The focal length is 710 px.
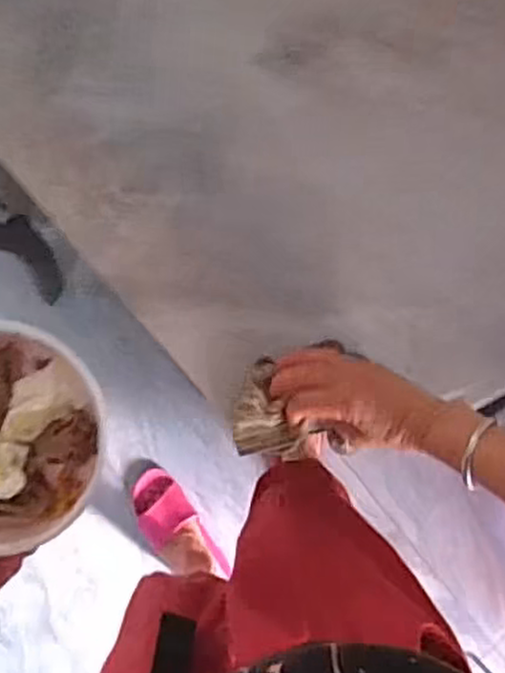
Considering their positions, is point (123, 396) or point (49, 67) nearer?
point (49, 67)

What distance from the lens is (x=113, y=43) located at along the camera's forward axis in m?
0.619

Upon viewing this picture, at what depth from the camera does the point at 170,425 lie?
135.5 centimetres

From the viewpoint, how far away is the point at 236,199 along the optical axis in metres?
0.637

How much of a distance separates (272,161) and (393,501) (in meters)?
0.891

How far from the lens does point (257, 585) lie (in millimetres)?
763

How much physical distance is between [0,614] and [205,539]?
0.377 meters

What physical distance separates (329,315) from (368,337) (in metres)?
0.040

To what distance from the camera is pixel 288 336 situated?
63.9 cm

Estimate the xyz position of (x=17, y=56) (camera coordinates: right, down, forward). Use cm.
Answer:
(-20.4, -24.4, 61.3)

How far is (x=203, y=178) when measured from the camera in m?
0.631

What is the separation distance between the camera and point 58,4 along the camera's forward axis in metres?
0.614

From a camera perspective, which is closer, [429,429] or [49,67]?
[429,429]

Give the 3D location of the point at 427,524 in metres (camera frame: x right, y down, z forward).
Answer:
(0.338, 0.362, 1.396)

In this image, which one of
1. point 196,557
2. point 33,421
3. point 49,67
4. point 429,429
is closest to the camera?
point 33,421

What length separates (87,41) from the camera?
0.617m

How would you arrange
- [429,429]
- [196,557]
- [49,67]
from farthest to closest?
[196,557], [49,67], [429,429]

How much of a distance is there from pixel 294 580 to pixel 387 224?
1.207ft

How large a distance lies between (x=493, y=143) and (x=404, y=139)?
3.18 inches

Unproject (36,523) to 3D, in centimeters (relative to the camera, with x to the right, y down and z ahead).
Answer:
(-14.2, 12.3, 47.6)

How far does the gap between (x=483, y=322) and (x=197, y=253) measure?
0.872 ft

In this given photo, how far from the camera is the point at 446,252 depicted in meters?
0.646
